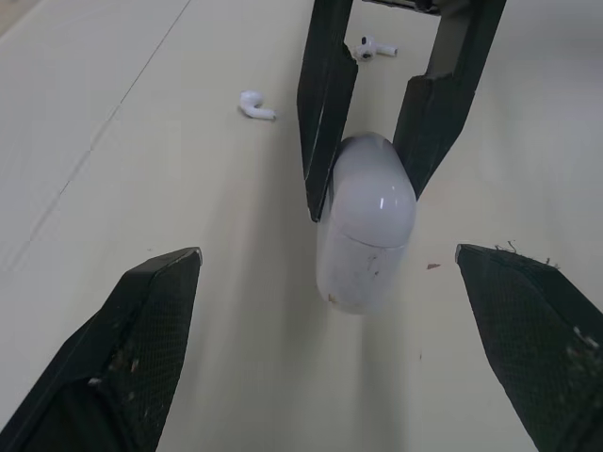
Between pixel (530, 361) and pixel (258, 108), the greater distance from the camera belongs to pixel (258, 108).
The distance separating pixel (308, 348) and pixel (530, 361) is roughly 11.1 cm.
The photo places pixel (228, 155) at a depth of 23.6 cm.
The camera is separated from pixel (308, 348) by 16.9 cm.
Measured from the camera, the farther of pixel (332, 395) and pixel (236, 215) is pixel (236, 215).
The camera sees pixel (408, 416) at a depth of 15.1 cm.
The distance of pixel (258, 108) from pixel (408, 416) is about 20.0 cm.
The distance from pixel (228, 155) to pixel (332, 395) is 15.4 cm.
